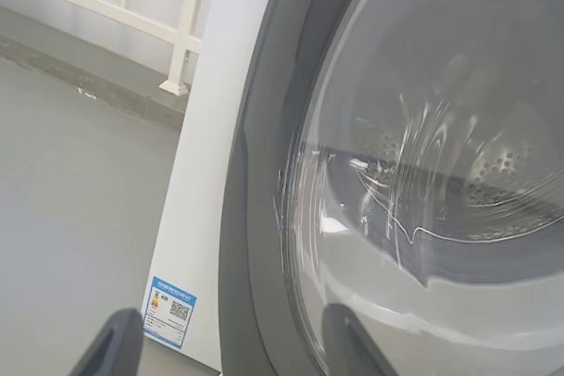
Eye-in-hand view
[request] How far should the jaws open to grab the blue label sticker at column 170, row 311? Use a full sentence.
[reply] The width of the blue label sticker at column 170, row 311 is 6.4 centimeters.
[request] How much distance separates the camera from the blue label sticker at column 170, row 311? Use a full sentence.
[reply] Relative to the camera, the blue label sticker at column 170, row 311 sits at a depth of 60.9 centimeters.
